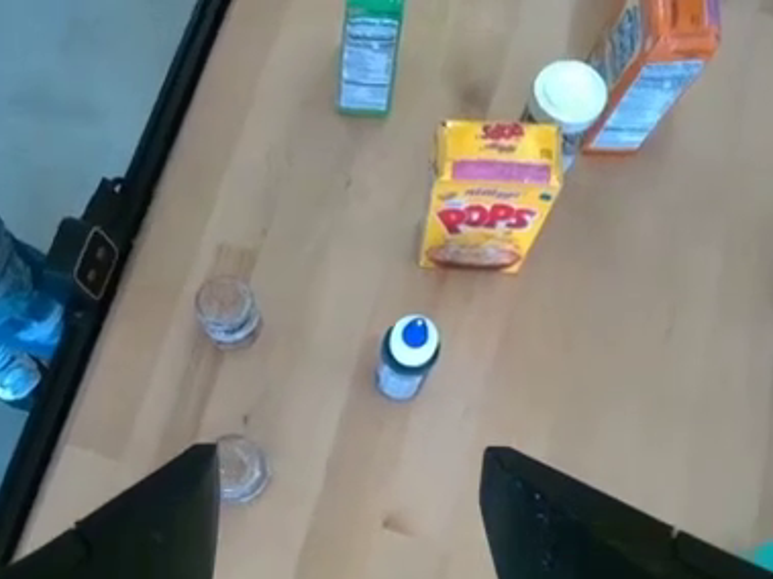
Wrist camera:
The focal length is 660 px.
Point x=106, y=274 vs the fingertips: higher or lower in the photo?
In the photo, point x=106, y=274 appears higher than the fingertips.
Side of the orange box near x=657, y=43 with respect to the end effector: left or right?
In the photo, the orange box near x=657, y=43 is found to the right of the gripper.
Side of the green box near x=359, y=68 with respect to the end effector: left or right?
In the photo, the green box near x=359, y=68 is found to the right of the gripper.
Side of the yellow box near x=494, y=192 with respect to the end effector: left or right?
In the photo, the yellow box near x=494, y=192 is found to the right of the gripper.
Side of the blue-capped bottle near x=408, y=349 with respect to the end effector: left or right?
In the photo, the blue-capped bottle near x=408, y=349 is found to the right of the gripper.
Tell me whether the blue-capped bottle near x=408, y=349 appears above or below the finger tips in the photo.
In the photo, the blue-capped bottle near x=408, y=349 is above the finger tips.
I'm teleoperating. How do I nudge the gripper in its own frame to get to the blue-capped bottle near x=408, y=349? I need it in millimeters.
The fingertips will meet the blue-capped bottle near x=408, y=349 after a gripper-frame move of 54 millimeters right, 70 millimeters down and 262 millimeters forward.
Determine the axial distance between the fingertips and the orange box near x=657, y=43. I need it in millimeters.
Depth-wise, along the approach, the orange box near x=657, y=43 lies in front of the fingers by 346 millimeters.
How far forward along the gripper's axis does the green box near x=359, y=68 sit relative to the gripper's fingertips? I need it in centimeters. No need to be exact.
Only counting the approach direction, the green box near x=359, y=68 is forward of the fingertip plane by 42 centimeters.
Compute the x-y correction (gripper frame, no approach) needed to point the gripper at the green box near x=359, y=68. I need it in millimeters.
In the tool frame, pointing the fingers straight at the green box near x=359, y=68 calls for a shift of 36 millimeters right and 88 millimeters up.
